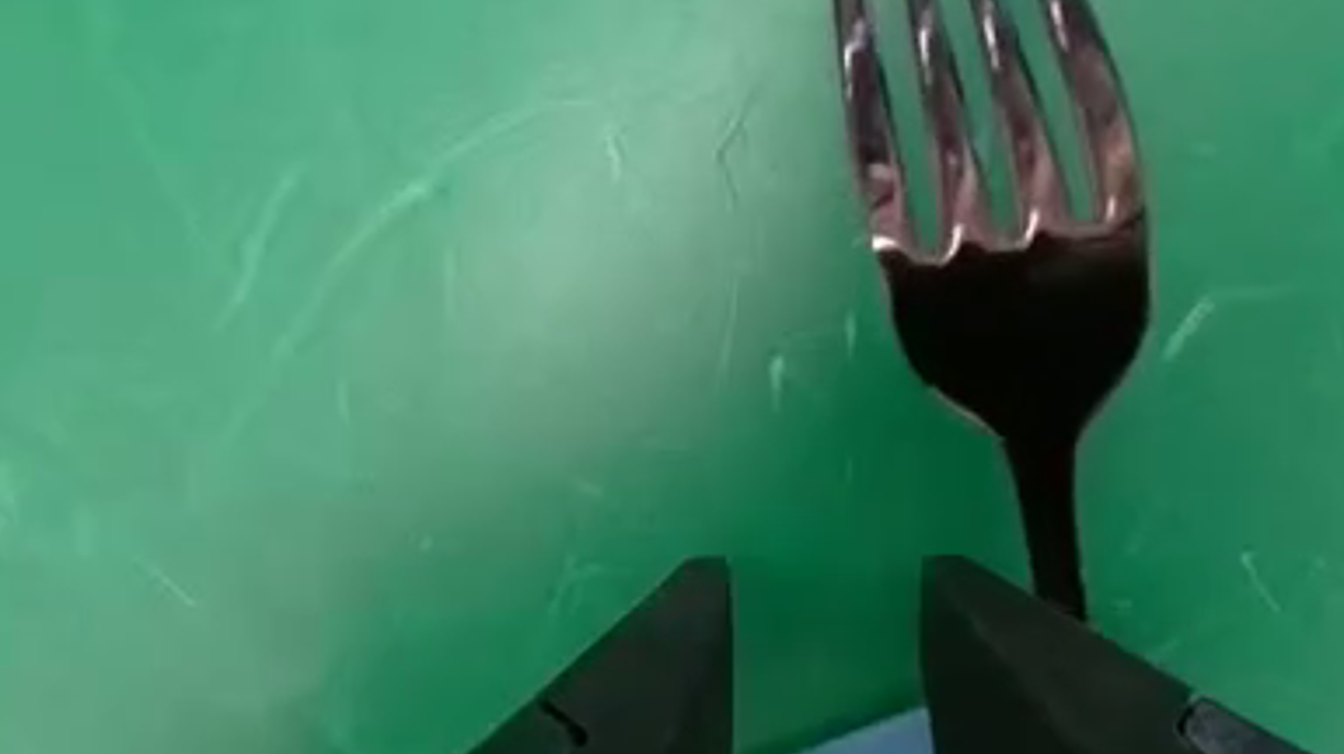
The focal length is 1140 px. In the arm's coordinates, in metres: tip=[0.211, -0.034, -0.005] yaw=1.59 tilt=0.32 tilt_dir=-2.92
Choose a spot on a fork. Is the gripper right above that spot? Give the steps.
Fork: at (1021, 326)
Spot straight below the gripper: (827, 608)
Error right in the picture ≈ 0.018 m
Error up in the picture ≈ 0.028 m
Picture right, in the arm's axes = (cos(yaw), sin(yaw)) = (cos(1.59), sin(1.59)) = (-0.019, 1.000)
Picture up, in the arm's axes = (-sin(yaw), cos(yaw)) = (-1.000, -0.019)
Move = error right × picture right + error up × picture up = 0.018 × (-0.019, 1.000) + 0.028 × (-1.000, -0.019) = (-0.028, 0.017) m
Target = tip + move = (0.211, -0.034) + (-0.028, 0.017) = (0.183, -0.017) m
Length of the move = √((-0.028)² + 0.017²) = 0.033 m
Lined up (within 0.02 m)? 0.033 ≥ 0.02, so no
